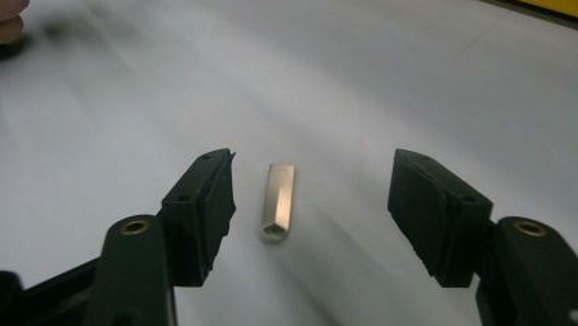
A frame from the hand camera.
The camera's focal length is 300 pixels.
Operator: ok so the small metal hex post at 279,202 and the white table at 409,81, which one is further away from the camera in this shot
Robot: white table
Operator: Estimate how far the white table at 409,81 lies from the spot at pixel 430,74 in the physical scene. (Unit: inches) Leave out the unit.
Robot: 0.6
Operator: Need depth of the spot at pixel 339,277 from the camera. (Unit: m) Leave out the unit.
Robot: 0.117
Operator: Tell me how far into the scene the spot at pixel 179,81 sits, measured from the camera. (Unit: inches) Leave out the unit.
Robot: 7.7
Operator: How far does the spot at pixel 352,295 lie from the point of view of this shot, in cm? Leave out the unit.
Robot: 11.3
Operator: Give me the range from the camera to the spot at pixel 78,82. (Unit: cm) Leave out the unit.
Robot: 20.1
